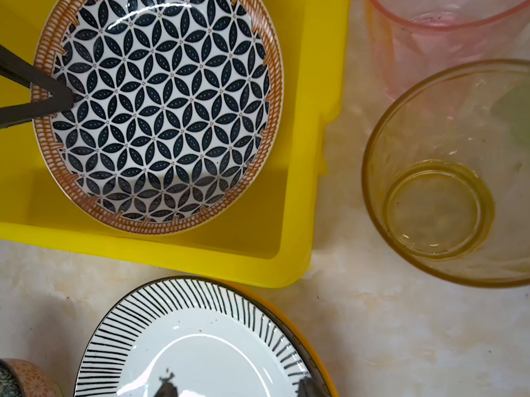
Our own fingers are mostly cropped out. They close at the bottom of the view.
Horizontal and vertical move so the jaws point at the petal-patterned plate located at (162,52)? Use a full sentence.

Lining up the fingers on the petal-patterned plate located at (162,52) means moving them 5.9cm to the left and 10.0cm up.

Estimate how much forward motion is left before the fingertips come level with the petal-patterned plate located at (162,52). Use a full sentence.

In the pointing direction, the distance still to close between the jaws and the petal-patterned plate located at (162,52) is 22.5cm.

